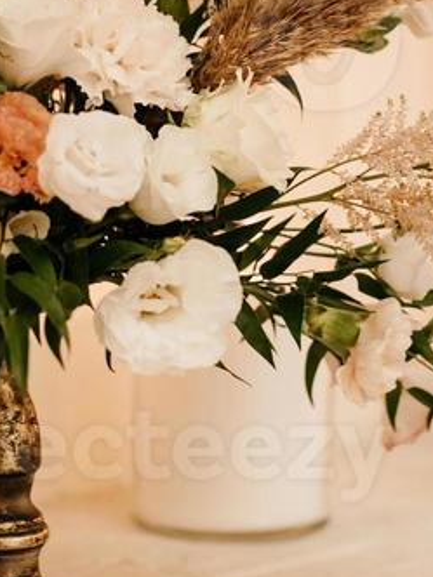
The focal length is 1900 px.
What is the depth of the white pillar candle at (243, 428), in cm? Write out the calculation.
Opposite edges: (131, 439), (329, 439)
Actual size: about 13.2 cm
Size in pixels = 329 - 131 = 198 px
Distance from the camera = focal length * actual size / size in pixels = 1900 * 13.2 / 198 = 126.7 cm
